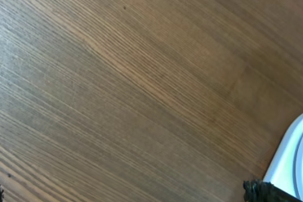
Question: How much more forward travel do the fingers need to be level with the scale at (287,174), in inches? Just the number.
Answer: 5.8

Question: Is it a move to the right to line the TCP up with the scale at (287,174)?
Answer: Yep.

